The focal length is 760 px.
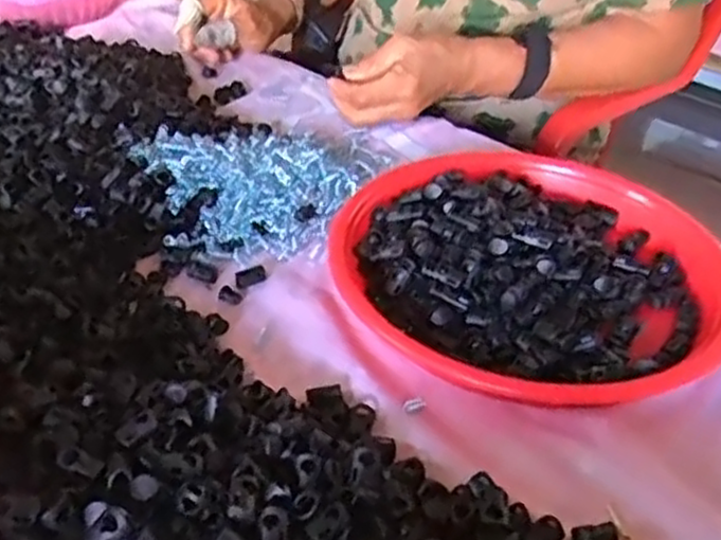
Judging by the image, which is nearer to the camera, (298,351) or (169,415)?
(169,415)

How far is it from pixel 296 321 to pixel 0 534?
0.722 feet

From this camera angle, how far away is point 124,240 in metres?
0.507

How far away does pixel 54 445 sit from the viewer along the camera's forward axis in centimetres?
33.0

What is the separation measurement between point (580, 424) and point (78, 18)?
717mm

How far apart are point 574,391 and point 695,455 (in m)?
0.070

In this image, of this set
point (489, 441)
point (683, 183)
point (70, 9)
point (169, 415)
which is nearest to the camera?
point (169, 415)

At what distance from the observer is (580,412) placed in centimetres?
41.1

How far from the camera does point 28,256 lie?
0.447m

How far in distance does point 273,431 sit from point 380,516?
0.212 feet

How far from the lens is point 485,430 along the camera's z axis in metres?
0.408

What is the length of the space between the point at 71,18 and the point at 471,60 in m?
0.457

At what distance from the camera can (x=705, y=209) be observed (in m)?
1.845

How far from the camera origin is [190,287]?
0.492m

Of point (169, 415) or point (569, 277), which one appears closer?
point (169, 415)

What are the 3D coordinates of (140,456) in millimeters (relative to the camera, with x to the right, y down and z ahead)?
(-99, 84, 339)

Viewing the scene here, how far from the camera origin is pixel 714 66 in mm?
1626

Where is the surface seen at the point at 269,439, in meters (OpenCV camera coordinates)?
(-0.044, 0.081, 0.363)

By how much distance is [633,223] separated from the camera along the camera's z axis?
1.887 ft

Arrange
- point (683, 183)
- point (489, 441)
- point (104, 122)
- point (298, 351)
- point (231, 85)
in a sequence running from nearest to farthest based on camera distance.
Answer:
point (489, 441), point (298, 351), point (104, 122), point (231, 85), point (683, 183)

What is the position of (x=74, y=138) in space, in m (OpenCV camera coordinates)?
(-0.205, -0.094, 0.537)

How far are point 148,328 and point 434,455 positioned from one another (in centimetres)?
17.9

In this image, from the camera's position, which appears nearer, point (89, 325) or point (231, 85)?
point (89, 325)
